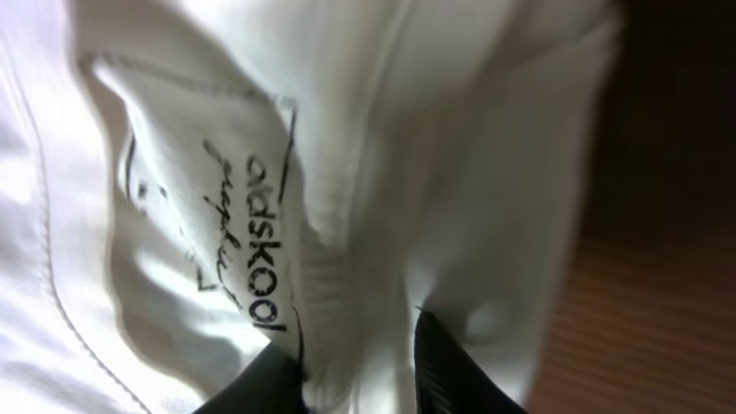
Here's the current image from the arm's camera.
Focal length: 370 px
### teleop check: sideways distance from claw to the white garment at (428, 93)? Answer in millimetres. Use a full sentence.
With respect to the gripper tips, the lateral displacement of the white garment is 14 millimetres to the right.

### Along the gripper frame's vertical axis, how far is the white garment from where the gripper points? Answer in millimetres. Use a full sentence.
The up/down offset of the white garment from the tool axis, in the gripper frame, is 59 millimetres up.

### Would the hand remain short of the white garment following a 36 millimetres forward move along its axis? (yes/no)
No.

